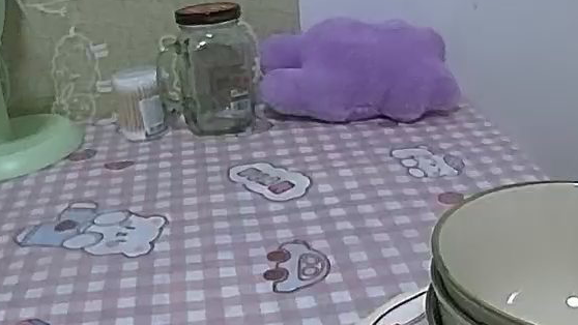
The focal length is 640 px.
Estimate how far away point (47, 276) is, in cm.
47.9
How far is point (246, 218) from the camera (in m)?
0.529
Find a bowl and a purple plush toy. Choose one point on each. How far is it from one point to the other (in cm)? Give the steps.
Bowl: pixel (577, 272), depth ≈ 25.4 cm
Purple plush toy: pixel (341, 67), depth ≈ 68.2 cm
Gap in the image plane ≈ 21.9 cm
Depth gap = 68.2 - 25.4 = 42.8 cm
Straight-line distance = sqrt(gap in the image plane^2 + depth gap^2) = sqrt(21.9^2 + 42.8^2) = 48.1 cm
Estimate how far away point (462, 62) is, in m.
0.770
